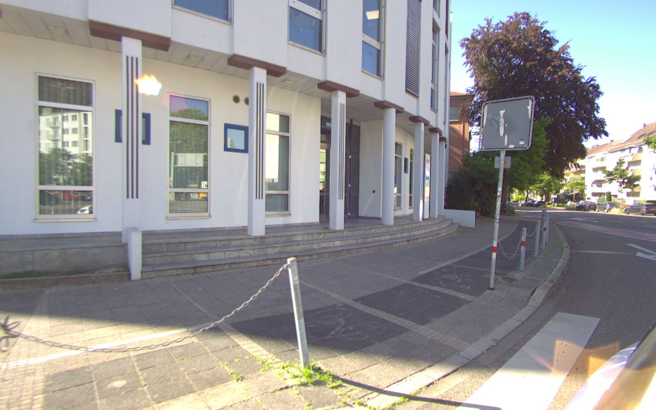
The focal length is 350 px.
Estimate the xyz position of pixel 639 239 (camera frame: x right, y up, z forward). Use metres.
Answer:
(12.19, -1.30, 13.85)

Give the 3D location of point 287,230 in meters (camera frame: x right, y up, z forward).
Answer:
(-0.96, -0.59, 8.28)

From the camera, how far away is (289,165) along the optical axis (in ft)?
31.4

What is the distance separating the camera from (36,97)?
6.46 meters

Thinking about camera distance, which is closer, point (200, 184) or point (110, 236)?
point (110, 236)

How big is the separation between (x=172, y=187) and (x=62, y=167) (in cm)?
204

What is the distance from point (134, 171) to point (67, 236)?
205 cm

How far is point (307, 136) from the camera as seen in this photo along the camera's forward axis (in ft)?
32.7

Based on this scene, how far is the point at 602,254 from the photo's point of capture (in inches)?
404

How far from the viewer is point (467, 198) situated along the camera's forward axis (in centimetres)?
2416

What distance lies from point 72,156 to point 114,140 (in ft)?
3.13

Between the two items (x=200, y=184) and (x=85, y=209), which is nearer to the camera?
(x=85, y=209)

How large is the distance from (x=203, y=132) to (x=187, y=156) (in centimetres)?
68

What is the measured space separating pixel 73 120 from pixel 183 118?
207cm

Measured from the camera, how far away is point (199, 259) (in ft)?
20.7

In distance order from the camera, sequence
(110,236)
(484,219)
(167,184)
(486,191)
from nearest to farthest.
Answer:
(110,236) < (167,184) < (484,219) < (486,191)

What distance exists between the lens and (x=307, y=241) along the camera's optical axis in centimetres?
776

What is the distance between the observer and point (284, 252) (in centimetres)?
729

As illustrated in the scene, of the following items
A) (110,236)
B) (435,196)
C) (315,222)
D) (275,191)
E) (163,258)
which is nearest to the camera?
(163,258)

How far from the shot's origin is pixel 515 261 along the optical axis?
807cm

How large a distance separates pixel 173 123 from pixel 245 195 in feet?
7.35

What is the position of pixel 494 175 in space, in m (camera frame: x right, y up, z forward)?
(10.88, 1.85, 22.99)
